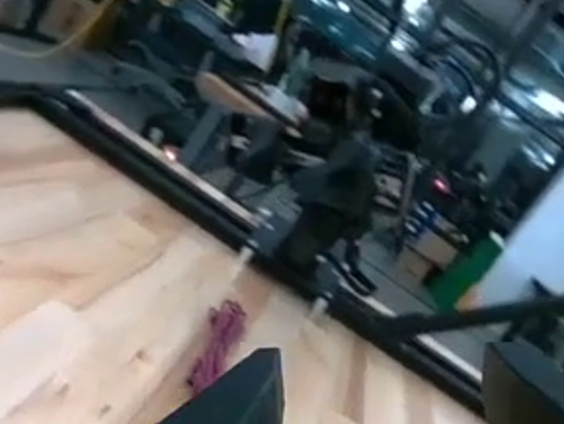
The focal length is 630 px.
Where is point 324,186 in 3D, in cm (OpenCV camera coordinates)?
(3.7, -2.1, 53.7)

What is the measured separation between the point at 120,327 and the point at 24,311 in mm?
72

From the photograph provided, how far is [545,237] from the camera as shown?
4577mm

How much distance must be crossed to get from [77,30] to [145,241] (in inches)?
182.08

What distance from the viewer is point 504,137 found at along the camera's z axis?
4.592 m

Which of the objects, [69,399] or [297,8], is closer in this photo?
[69,399]

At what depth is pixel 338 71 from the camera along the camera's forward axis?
0.561 metres

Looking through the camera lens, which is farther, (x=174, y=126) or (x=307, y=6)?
(x=307, y=6)

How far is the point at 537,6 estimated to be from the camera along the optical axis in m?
4.314

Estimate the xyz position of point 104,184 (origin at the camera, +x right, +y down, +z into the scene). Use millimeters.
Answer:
(-192, -28, 708)

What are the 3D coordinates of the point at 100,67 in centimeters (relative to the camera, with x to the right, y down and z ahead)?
(-137.3, -109.1, 501.6)

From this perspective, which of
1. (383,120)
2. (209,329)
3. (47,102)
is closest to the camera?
(209,329)

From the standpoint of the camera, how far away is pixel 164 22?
457.5cm

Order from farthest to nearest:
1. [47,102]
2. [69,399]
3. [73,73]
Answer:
1. [73,73]
2. [47,102]
3. [69,399]

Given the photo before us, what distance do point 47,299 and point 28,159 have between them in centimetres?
24.1

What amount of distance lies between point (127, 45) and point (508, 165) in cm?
305.4

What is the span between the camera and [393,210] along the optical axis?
559 mm

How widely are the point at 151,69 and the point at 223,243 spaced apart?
4573mm

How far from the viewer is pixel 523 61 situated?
14.882ft

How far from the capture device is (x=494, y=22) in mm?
4393

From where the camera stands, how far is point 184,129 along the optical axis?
9.328ft

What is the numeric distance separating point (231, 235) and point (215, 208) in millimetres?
62

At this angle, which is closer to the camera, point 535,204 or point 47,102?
point 47,102
